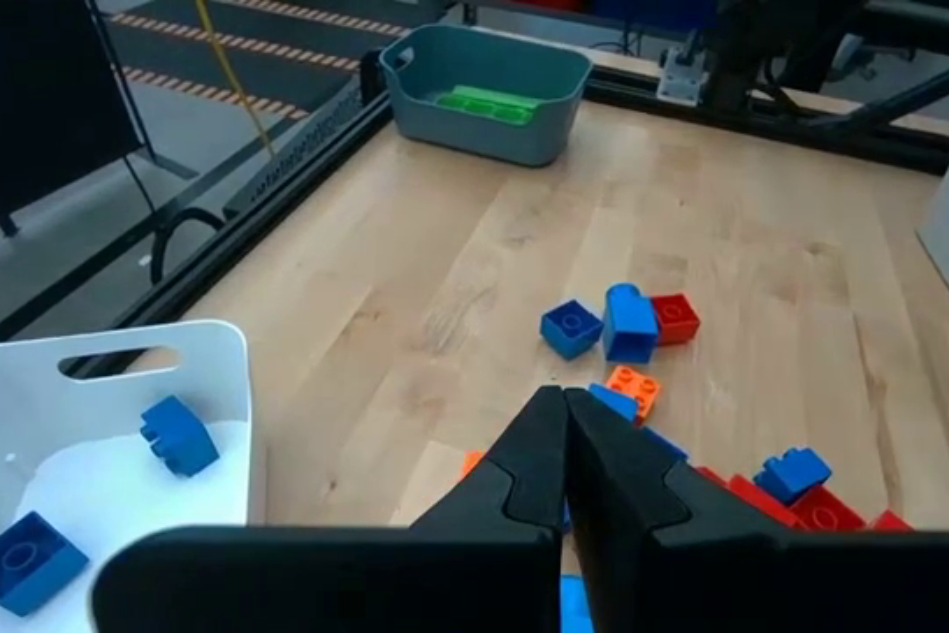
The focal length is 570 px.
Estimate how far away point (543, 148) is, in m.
0.561
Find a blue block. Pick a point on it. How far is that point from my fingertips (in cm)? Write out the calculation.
Where the fingertips would meet: at (563, 422), depth ≈ 11.0 cm
Blue block: at (27, 563), depth ≈ 26.2 cm
Ahead = object depth - fingertip depth = 26.2 - 11.0 = 15.2 cm
Right of the fingertips ≈ -23.5 cm
Down from the fingertips ≈ 9.3 cm
Total distance = √(ahead² + right² + down²) = √(15.2² + (-23.5)² + 9.3²) = 29.5 cm
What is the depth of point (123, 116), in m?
1.922
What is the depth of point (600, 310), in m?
0.444
